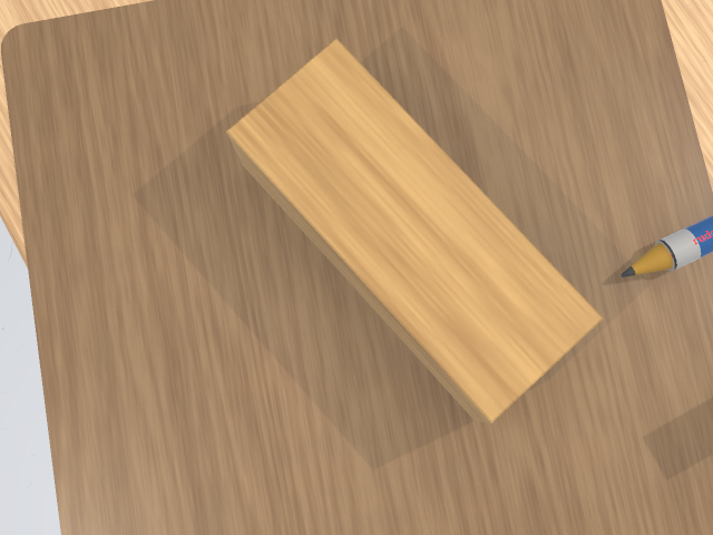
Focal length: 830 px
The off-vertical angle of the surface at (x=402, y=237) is 90°.
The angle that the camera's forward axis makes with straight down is 9°.
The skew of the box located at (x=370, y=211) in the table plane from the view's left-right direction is 48°.
